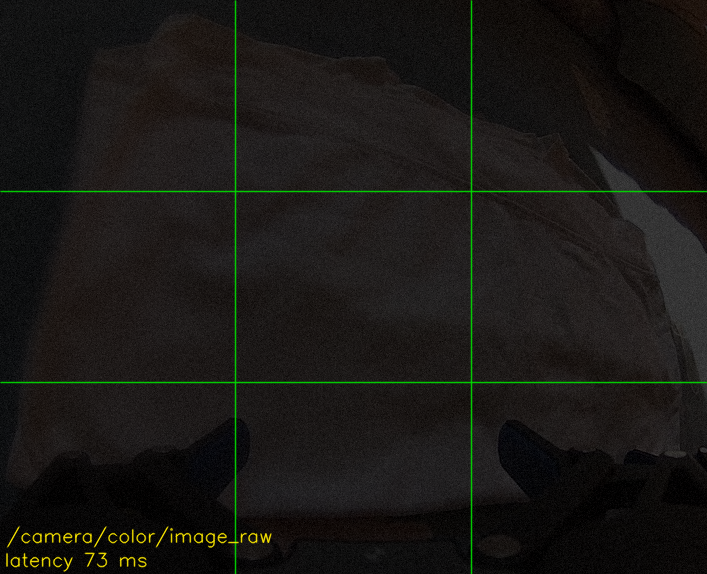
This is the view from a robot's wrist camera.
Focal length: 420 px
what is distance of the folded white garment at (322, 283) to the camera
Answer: About 7.6 in.
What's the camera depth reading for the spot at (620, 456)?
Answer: About 9.9 in.
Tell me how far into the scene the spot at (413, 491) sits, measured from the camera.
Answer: About 7.1 in.
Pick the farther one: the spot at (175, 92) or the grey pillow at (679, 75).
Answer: The grey pillow at (679, 75).
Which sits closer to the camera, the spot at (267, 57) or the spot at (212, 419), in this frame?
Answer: The spot at (212, 419).
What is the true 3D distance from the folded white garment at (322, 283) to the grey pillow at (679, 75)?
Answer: About 29.2 in.
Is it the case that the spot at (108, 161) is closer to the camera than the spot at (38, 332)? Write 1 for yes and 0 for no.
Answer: 0
